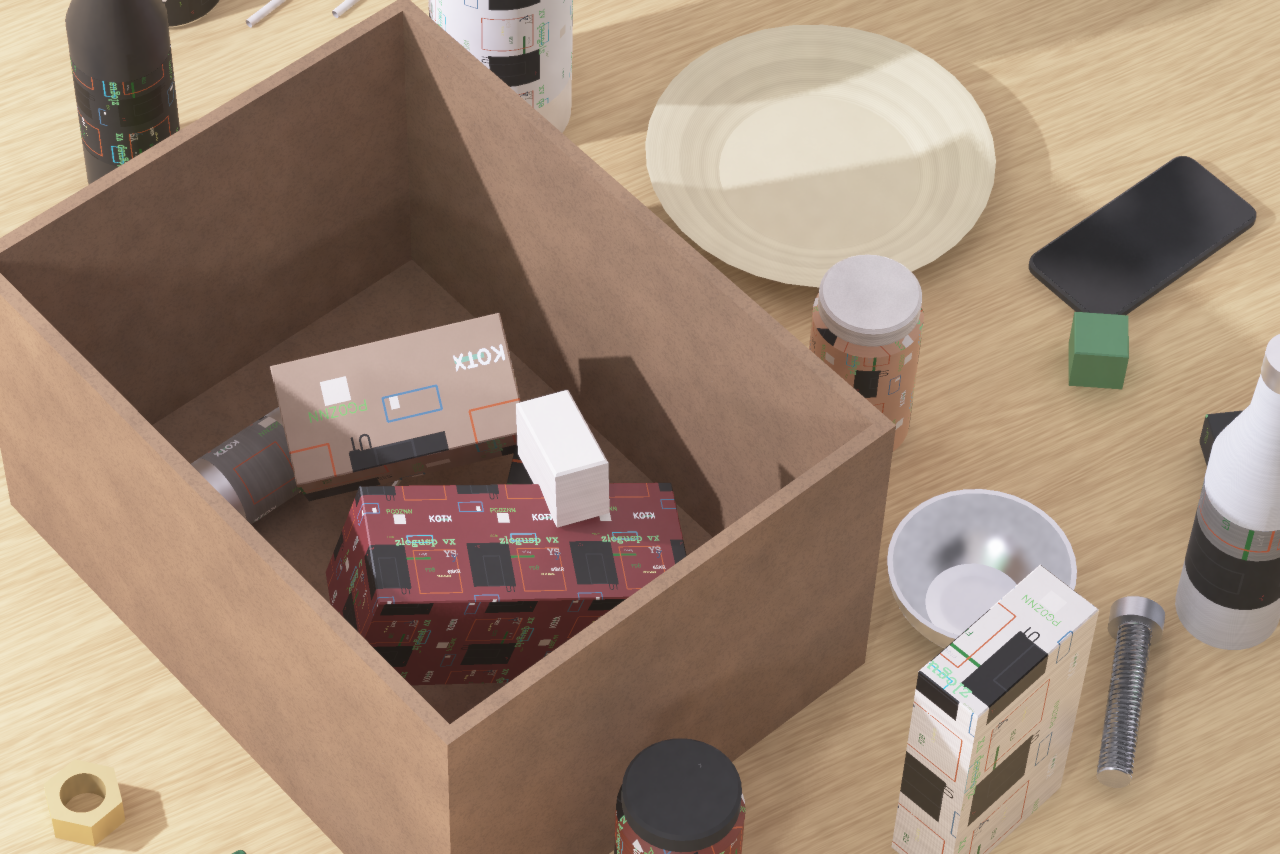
(1) Estimate how far from the lens the point at column 481, row 828 is. Tell me briefly.
Solution: The point at column 481, row 828 sits about 1.87m away.
(2) Distance of the point at column 846, row 42 relative to the block at column 563, row 458? Tell me briefly.
Solution: 0.53m
(3) how far away is the jar at column 680, row 801 from the cube at column 1098, row 350
Tell me briefly.
Solution: Estimated: 0.48m.
(4) Which is farther from the spot the photo was taken from, the point at column 846, row 42 or the jar at column 680, row 801? Tell me briefly.
Solution: That would be the point at column 846, row 42.
